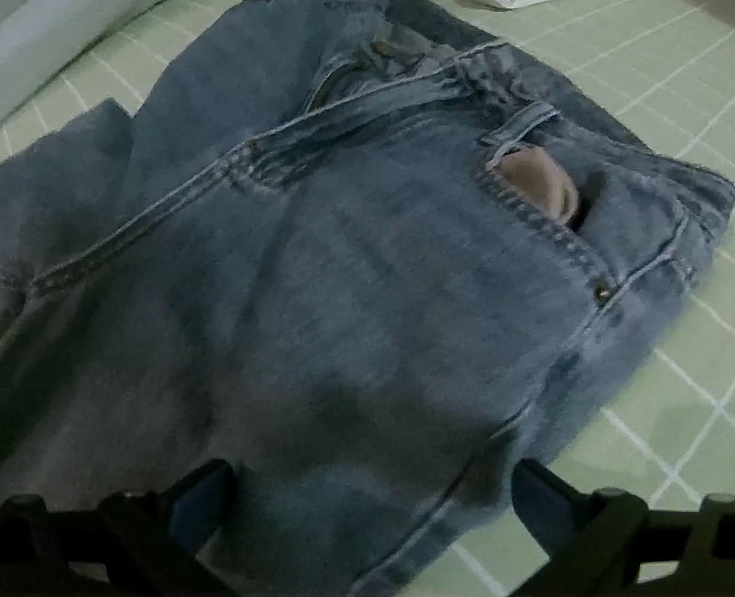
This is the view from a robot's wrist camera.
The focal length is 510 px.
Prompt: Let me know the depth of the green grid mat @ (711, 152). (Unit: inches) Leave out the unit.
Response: 9.8

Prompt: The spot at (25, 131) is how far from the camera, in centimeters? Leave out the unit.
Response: 36.3

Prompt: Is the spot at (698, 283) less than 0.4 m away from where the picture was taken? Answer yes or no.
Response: Yes

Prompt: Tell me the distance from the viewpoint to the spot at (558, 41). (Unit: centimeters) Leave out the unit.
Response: 32.2

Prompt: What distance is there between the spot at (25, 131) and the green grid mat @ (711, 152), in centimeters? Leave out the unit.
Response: 52.5

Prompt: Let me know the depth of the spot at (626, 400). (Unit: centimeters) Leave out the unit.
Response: 17.8

